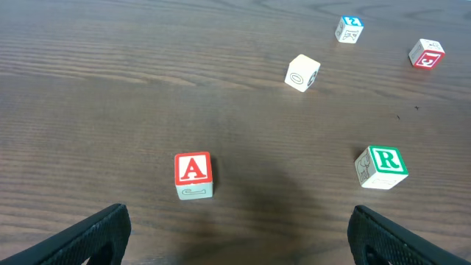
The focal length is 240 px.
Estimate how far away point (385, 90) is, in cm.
32.7
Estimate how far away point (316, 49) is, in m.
0.374
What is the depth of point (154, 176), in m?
0.223
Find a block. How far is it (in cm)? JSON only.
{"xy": [380, 165], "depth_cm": 21.3}
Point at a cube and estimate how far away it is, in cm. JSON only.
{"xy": [303, 69], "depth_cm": 29.0}
